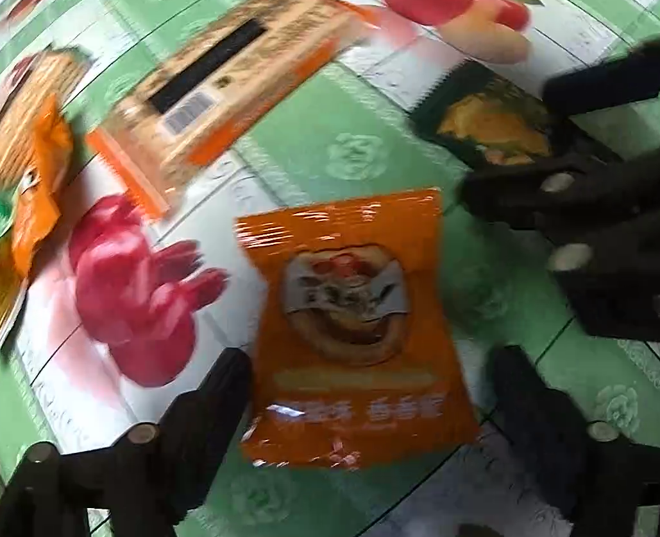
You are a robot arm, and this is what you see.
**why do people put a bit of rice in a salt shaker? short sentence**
The rice soaks up moisture so the salt doesn't clump.

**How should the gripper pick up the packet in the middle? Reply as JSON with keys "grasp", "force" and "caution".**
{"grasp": "close the fingers on the left and right sides of the packet", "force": "light", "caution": "squeezing hard could crush the contents or burst the wrapper"}

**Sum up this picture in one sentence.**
Dark gripper fingers surround a shiny orange packet on a green and white patterned table covering, with other wrapped items around it.

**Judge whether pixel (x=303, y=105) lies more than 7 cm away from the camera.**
yes

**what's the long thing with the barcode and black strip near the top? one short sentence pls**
It's a packaged item in a tan and orange wrapper, probably a snack.

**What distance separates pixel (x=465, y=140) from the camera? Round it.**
I'd estimate 13 cm.

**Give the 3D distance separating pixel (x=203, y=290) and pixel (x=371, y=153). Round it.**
About 8 cm apart.

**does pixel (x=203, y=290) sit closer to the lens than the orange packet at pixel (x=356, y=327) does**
no

